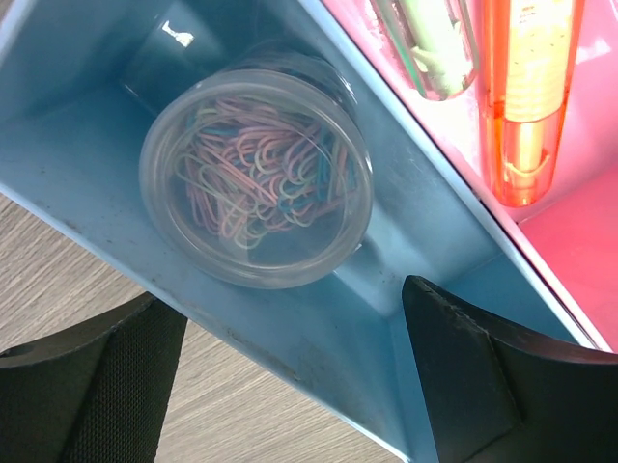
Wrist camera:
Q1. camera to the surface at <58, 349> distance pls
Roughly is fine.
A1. approx. 0.08 metres

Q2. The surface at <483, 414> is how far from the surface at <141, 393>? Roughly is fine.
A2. approx. 0.09 metres

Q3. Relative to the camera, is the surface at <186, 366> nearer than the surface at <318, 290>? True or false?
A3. false

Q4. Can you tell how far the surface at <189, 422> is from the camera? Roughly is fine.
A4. approx. 0.24 metres

